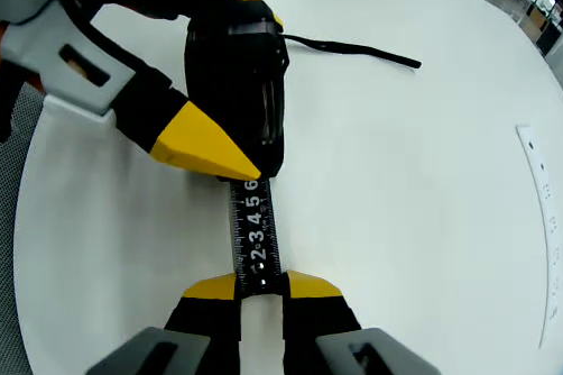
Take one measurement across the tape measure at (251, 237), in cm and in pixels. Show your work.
True size: about 2.3 cm
Edge pixels: (232, 240), (276, 235)
Apparent size = sqrt((276 - 232)^2 + (240 - 235)^2) = 44 px
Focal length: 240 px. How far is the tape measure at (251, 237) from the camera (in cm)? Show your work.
Distance from the camera = focal length * true size / apparent size = 240 * 2.3 / 44 = 12.5 cm
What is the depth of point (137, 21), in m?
0.25
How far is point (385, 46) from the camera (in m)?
0.20
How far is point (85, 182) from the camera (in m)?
0.15
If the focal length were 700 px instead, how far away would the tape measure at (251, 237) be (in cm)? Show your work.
Distance from the camera = focal length * true size / apparent size = 700 * 2.3 / 44 = 36.6 cm
